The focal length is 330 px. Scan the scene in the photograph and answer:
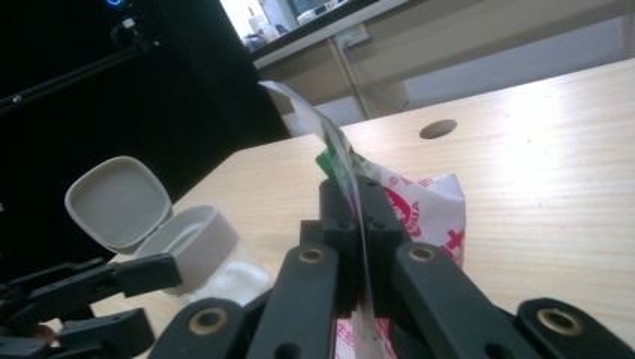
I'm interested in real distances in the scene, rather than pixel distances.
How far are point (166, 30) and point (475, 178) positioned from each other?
4.539 ft

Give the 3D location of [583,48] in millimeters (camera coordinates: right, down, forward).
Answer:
(1109, -543, 1344)

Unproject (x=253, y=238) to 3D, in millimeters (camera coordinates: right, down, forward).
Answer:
(-80, 76, 415)

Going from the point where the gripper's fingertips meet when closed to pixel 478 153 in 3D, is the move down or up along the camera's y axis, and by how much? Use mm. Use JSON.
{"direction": "up", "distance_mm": 35}

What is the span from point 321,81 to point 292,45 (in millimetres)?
561

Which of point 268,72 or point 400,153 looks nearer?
point 400,153

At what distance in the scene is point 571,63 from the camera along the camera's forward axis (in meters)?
1.397

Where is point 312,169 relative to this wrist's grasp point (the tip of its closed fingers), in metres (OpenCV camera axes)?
(-0.016, -0.021, 0.397)

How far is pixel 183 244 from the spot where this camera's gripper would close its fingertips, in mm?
192

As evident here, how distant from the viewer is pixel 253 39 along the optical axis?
1.918 meters

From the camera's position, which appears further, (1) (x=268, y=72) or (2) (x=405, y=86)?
(1) (x=268, y=72)

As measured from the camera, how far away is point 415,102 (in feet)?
6.447

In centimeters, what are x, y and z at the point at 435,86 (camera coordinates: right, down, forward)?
(66.3, -52.2, 181.8)

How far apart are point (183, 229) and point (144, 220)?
0.048 meters

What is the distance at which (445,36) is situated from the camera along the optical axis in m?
1.453

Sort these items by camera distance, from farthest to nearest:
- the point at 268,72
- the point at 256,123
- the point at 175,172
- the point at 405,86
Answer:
the point at 268,72
the point at 405,86
the point at 256,123
the point at 175,172

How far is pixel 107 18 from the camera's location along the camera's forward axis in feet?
4.123

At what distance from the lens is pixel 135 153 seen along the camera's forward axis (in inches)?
49.26

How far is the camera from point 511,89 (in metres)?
0.441

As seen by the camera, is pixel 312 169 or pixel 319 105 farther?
pixel 319 105

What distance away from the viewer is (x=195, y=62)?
4.464ft

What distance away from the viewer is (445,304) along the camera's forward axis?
5.6cm

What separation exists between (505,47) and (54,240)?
1.808 m

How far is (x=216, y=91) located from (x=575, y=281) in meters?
1.420

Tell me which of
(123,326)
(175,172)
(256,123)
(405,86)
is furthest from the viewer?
(405,86)

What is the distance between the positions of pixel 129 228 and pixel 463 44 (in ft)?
5.063

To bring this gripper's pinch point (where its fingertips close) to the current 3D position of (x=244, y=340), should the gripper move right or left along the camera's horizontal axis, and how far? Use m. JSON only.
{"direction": "left", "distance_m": 0.021}
